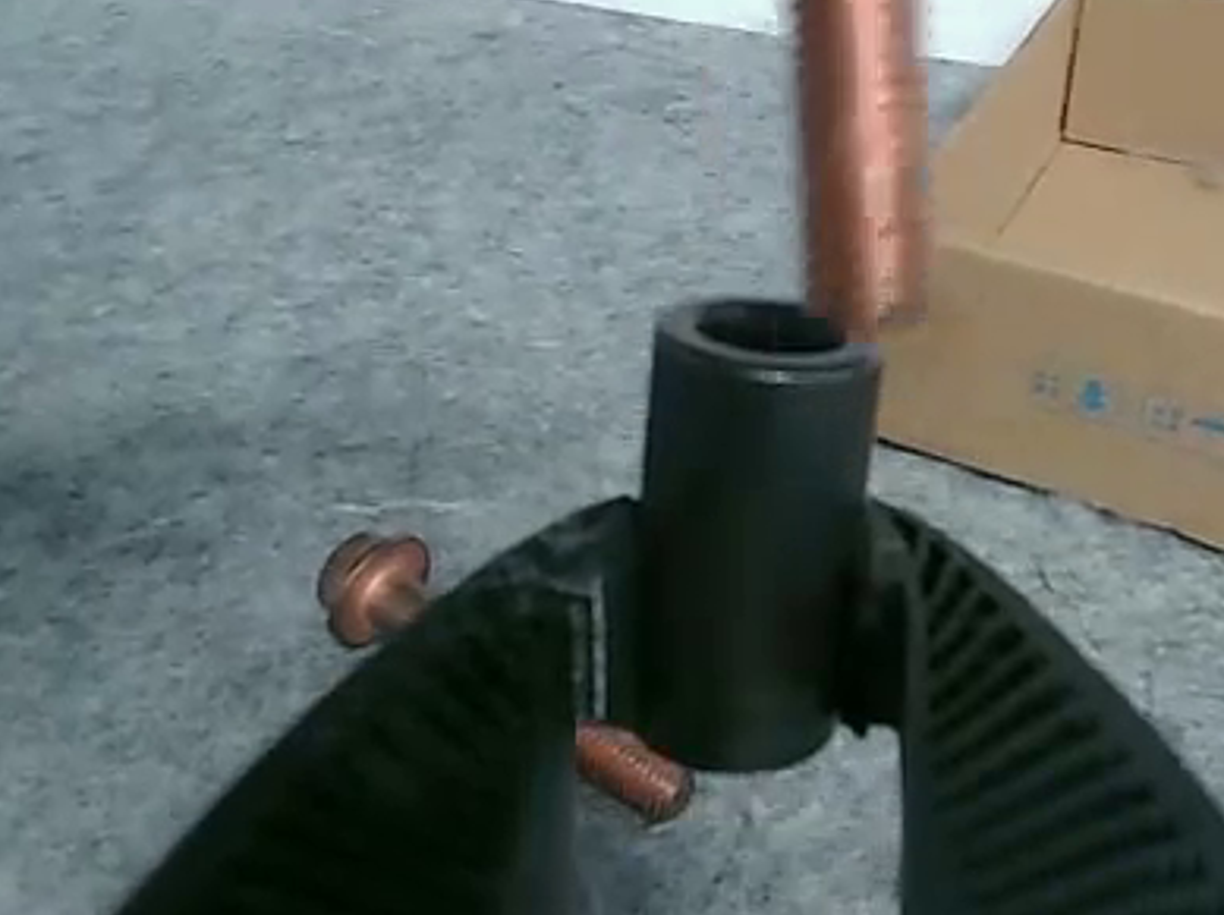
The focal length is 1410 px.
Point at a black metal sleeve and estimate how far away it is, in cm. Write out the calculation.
Pixel: (759, 438)
Edges: (734, 768), (769, 304)
Apparent size = √((769 - 734)² + (768 - 304)²) = 465 px
Actual size ≈ 3.9 cm
Depth = focal length · actual size / apparent size = 1410 · 3.9 / 465 = 11.8 cm
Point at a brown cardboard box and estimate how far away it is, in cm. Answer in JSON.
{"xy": [1187, 174], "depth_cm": 39.3}
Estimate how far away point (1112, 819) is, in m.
0.090
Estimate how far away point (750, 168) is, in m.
0.397
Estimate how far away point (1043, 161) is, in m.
0.392
